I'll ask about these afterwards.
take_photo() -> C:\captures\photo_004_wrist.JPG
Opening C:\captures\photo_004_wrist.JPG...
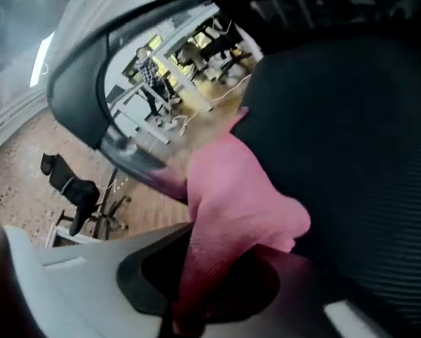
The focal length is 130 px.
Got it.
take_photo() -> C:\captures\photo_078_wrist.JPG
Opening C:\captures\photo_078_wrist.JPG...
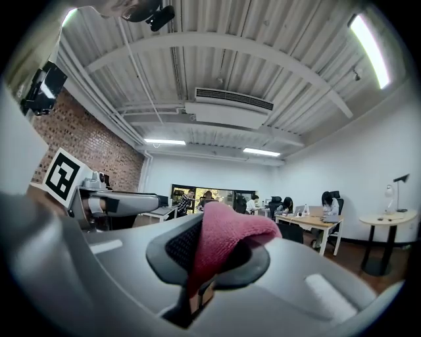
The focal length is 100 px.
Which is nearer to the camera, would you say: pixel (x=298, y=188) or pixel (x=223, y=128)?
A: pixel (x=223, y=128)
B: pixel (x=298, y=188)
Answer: A: pixel (x=223, y=128)
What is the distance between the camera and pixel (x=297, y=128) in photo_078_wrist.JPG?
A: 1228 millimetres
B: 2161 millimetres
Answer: B: 2161 millimetres
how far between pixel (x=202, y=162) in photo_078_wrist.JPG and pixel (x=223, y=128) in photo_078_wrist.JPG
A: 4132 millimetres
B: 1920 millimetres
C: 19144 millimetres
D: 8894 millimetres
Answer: B: 1920 millimetres
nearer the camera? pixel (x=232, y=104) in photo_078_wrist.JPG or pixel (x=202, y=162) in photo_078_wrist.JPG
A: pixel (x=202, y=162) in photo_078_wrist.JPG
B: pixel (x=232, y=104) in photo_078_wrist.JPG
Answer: B: pixel (x=232, y=104) in photo_078_wrist.JPG
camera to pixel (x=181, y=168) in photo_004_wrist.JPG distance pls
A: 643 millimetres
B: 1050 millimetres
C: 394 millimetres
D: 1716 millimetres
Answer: B: 1050 millimetres
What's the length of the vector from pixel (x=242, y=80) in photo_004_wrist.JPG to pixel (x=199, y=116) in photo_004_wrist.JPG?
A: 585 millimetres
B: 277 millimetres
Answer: A: 585 millimetres
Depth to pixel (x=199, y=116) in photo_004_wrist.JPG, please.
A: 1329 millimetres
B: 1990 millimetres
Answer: A: 1329 millimetres
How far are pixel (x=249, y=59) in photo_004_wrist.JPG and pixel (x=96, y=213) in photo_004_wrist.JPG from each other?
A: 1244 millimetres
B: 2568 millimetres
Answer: B: 2568 millimetres
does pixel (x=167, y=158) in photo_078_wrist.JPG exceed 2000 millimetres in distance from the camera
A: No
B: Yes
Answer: B: Yes
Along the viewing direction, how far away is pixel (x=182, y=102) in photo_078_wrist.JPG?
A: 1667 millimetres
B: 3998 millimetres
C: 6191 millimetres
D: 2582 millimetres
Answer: A: 1667 millimetres
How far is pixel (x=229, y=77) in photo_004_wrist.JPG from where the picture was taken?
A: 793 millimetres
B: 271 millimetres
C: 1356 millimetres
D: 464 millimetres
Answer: C: 1356 millimetres
